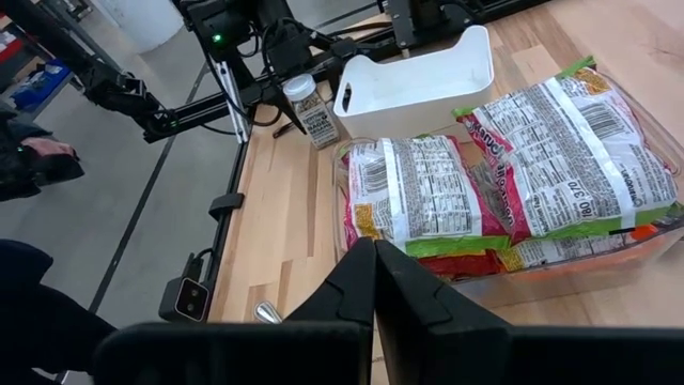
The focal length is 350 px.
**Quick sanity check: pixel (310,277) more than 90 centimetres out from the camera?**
no

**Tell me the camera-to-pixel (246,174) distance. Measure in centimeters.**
57.9 centimetres

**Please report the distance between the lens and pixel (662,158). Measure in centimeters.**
22.5 centimetres

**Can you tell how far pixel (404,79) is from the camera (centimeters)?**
53.3 centimetres

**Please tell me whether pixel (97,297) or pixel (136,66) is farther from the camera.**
pixel (136,66)

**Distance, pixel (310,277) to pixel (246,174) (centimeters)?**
24.6 centimetres

